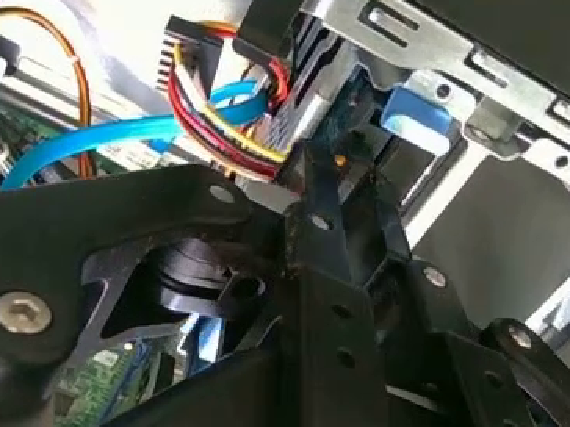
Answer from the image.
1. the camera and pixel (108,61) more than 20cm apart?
yes
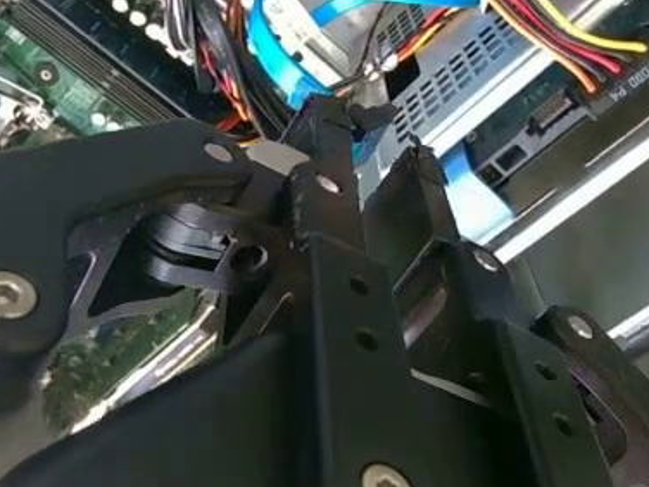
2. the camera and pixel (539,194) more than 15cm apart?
yes
